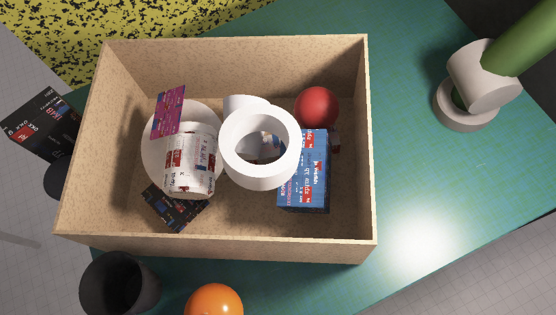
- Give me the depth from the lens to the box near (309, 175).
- About 22 inches
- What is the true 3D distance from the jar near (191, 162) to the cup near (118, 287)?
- About 9 inches
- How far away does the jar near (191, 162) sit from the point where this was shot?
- About 21 inches
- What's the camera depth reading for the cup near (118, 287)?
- About 24 inches
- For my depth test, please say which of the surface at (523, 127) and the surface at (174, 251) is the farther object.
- The surface at (523, 127)
